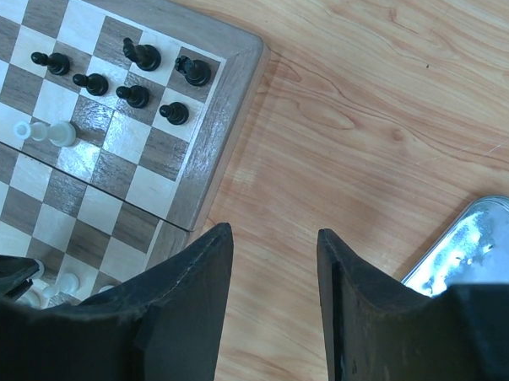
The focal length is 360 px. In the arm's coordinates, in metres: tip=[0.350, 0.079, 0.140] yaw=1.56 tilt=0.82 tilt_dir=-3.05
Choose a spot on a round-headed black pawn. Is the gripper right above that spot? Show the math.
Round-headed black pawn: at (93, 82)
Where the gripper would land: (300, 203)
Gap right in the image ≈ -0.143 m
Gap up in the image ≈ 0.087 m
Image right, in the arm's axes = (cos(yaw), sin(yaw)) = (cos(1.56), sin(1.56)) = (0.011, 1.000)
Image up, in the arm's axes = (-sin(yaw), cos(yaw)) = (-1.000, 0.011)
Move = gap right × image right + gap up × image up = -0.143 × (0.011, 1.000) + 0.087 × (-1.000, 0.011) = (-0.089, -0.142) m
New position = tip + move = (0.350, 0.079) + (-0.089, -0.142) = (0.261, -0.063) m
Distance to move = √((-0.089)² + (-0.142)²) = 0.168 m
Lined up (within 0.02 m)? 0.168 ≥ 0.02, so no
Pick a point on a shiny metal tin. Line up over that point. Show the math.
Shiny metal tin: at (500, 246)
Where the gripper would land: (300, 203)
Gap right in the image ≈ 0.141 m
Gap up in the image ≈ -0.028 m
Image right, in the arm's axes = (cos(yaw), sin(yaw)) = (cos(1.56), sin(1.56)) = (0.011, 1.000)
Image up, in the arm's axes = (-sin(yaw), cos(yaw)) = (-1.000, 0.011)
Move = gap right × image right + gap up × image up = 0.141 × (0.011, 1.000) + (-0.028) × (-1.000, 0.011) = (0.030, 0.141) m
New position = tip + move = (0.350, 0.079) + (0.030, 0.141) = (0.380, 0.220) m
Distance to move = √(0.030² + 0.141²) = 0.144 m
Lined up to begin with (within 0.02 m)? 0.144 ≥ 0.02, so no
